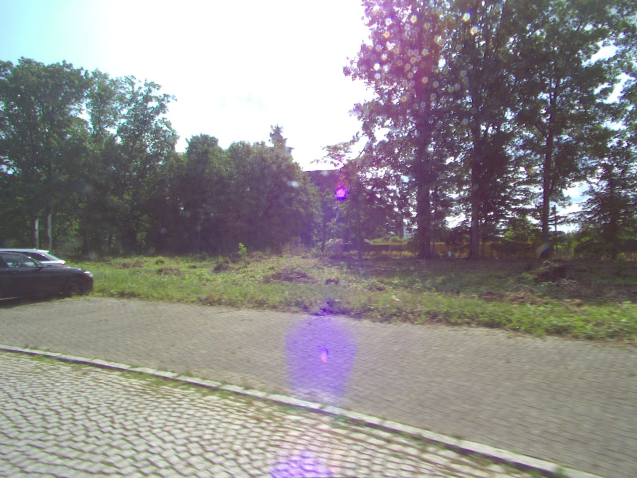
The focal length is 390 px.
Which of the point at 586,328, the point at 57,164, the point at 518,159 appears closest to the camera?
the point at 586,328

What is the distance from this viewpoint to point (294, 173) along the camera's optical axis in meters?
58.1

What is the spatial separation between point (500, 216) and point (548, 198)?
4503 mm

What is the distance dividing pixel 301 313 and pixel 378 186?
118 ft

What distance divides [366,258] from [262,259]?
10410 mm

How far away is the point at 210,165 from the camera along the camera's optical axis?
197 ft

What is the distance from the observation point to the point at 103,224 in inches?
1802

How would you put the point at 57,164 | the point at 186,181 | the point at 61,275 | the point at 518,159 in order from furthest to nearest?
the point at 186,181, the point at 57,164, the point at 518,159, the point at 61,275

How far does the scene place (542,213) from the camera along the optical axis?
32.8 meters

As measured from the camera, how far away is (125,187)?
52155mm

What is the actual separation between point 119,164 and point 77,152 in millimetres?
8055

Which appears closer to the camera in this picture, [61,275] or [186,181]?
[61,275]

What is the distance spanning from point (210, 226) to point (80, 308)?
159ft

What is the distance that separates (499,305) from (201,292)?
8.26 meters

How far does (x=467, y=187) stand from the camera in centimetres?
4302

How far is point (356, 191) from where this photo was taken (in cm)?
4385

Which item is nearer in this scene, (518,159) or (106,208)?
(518,159)

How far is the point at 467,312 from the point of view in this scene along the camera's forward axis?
8009 millimetres

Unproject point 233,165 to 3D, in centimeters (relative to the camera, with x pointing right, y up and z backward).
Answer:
(-1192, 989, -5517)

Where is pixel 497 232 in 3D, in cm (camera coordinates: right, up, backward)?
(1651, 57, -3556)

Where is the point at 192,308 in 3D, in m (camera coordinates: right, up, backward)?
(-3.22, -1.71, -10.09)

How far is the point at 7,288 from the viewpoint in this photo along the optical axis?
10801mm

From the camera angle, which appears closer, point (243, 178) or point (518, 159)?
point (518, 159)
